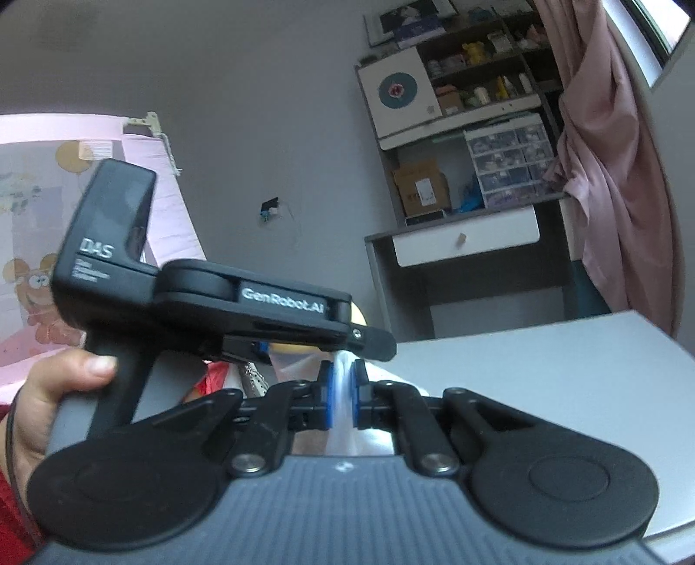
Between the surface at (228, 200) and the surface at (293, 197), the greater distance from the camera belongs to the surface at (228, 200).
Along the camera's viewing axis, the surface at (290, 547) is 0.03 m out.
Seen from the camera, the surface at (198, 283) lies at a depth of 0.11 m.
The surface at (441, 117) and the surface at (228, 200) are 1.73 m apart.
Between the surface at (441, 117) and the surface at (331, 311), the object deeper in the scene is the surface at (441, 117).
In the real scene, the surface at (293, 197) and the surface at (475, 273) are separated by 1.24 m, point to point.
Looking through the camera, the surface at (475, 273) is about 1.54 m away.
